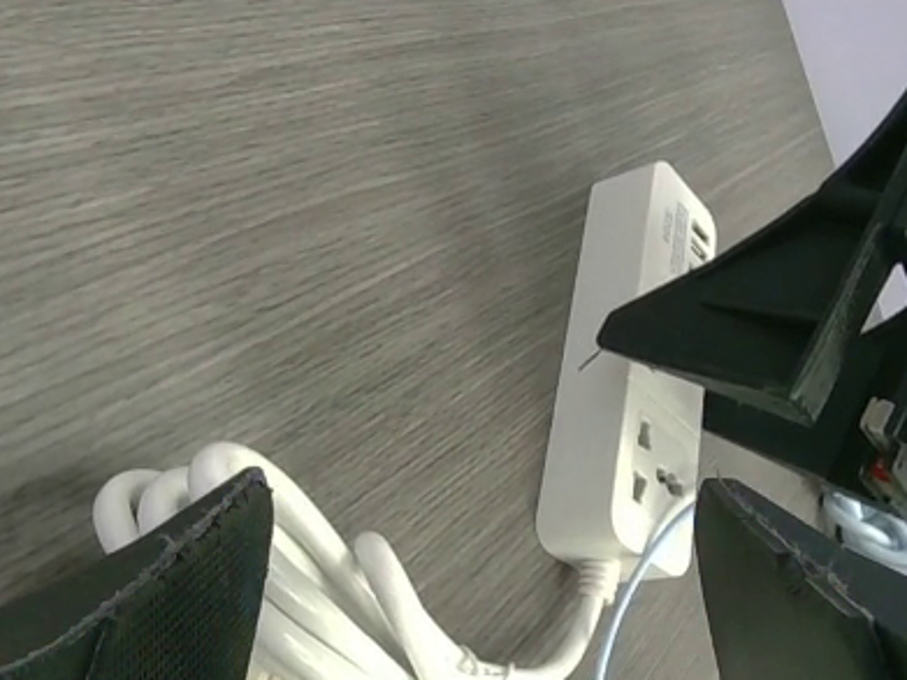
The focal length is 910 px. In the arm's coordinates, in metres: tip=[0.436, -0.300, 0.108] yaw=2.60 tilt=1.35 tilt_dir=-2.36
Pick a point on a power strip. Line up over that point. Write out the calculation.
Power strip: pixel (629, 421)
Going straight down, the gripper lands at: (193, 557)
Offset right in the picture: about 0.134 m
Offset up in the picture: about 0.059 m
Picture right, in the arm's axes = (cos(yaw), sin(yaw)) = (cos(2.60), sin(2.60)) = (-0.857, 0.516)
Picture up, in the arm's axes = (-sin(yaw), cos(yaw)) = (-0.516, -0.857)
Move = offset right * picture right + offset up * picture up = 0.134 * (-0.857, 0.516) + 0.059 * (-0.516, -0.857) = (-0.145, 0.019) m
Target = tip + move = (0.436, -0.300) + (-0.145, 0.019) = (0.291, -0.281) m
Length of the move = sqrt((-0.145)^2 + 0.019^2) = 0.146 m
Already lined up (within 0.02 m)? 0.146 >= 0.02, so no
